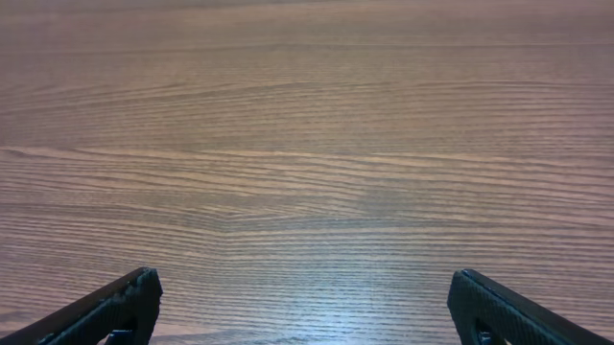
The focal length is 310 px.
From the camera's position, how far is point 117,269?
0.24m

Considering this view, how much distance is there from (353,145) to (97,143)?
27.7cm

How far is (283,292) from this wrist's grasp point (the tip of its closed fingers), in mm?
133

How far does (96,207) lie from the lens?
279 millimetres

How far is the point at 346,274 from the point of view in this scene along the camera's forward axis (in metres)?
0.22

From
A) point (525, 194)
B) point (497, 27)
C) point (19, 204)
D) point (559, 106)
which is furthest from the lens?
point (497, 27)

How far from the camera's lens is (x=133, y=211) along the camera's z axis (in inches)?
10.75

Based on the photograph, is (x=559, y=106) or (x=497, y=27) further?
(x=497, y=27)

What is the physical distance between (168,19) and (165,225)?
441 millimetres

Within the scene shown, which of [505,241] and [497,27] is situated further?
[497,27]

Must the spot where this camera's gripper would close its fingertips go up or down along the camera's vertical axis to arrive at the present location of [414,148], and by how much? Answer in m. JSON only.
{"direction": "up", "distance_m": 0.057}

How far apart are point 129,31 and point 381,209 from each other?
1.728ft

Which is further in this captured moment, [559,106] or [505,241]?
[559,106]

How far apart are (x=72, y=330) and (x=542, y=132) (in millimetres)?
374

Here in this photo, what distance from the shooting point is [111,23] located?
0.55 m

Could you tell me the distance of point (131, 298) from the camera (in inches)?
3.17

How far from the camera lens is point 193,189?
285mm

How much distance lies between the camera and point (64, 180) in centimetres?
30.4

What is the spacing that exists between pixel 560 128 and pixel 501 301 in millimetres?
318

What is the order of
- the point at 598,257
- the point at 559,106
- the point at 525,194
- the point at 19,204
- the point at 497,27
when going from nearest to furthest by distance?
the point at 598,257 < the point at 525,194 < the point at 19,204 < the point at 559,106 < the point at 497,27

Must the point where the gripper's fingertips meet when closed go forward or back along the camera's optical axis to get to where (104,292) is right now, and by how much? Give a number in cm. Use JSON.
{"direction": "back", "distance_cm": 2.2}

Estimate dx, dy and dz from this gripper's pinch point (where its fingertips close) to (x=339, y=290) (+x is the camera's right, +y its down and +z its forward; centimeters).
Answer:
(2.4, 4.8, 12.0)

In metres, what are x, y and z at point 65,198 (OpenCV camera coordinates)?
(-0.223, 0.026, 0.288)

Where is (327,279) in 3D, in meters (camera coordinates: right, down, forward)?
(0.017, 0.077, 0.221)

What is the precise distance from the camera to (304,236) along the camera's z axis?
0.24 metres

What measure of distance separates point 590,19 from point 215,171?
55.5 cm

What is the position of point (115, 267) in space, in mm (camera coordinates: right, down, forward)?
(-146, 75, 239)
